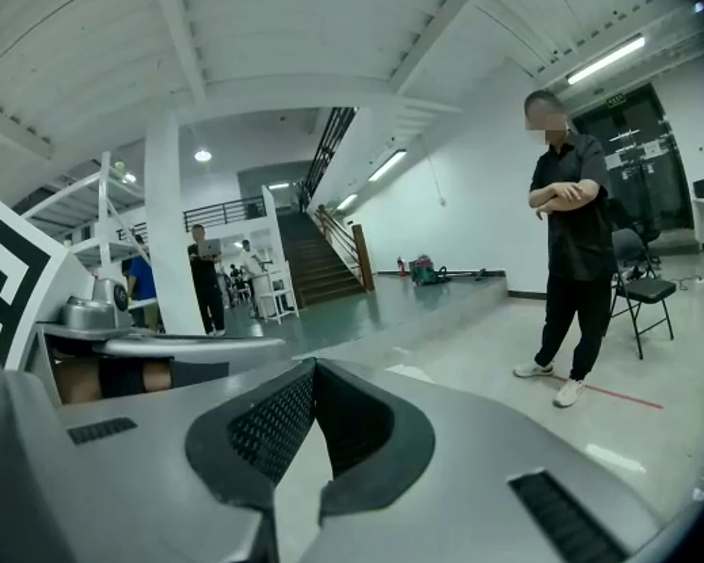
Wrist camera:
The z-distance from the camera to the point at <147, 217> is 1.0 meters.
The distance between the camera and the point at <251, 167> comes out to 5.5 meters.
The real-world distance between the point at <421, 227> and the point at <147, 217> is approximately 4.0 meters.
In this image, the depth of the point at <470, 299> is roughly 2.2 meters.
